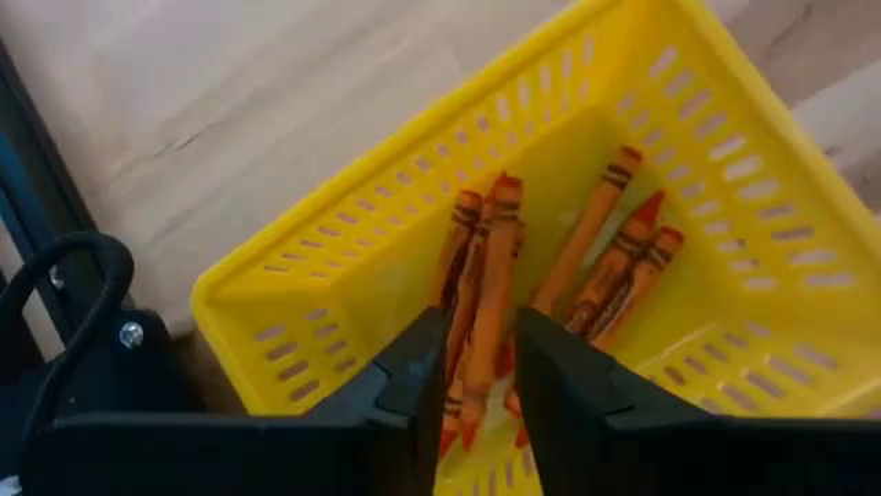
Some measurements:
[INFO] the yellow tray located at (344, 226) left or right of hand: left
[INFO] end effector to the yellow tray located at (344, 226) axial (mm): 35
